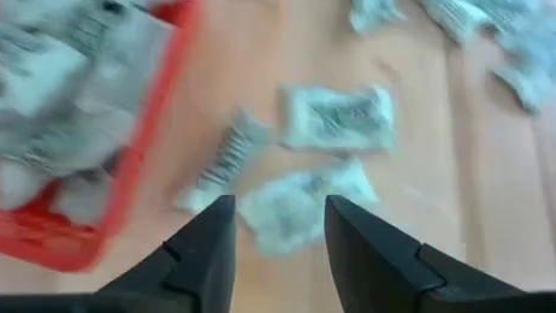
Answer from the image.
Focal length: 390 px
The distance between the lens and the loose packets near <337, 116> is 7.5 inches.
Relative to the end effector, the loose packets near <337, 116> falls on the right.
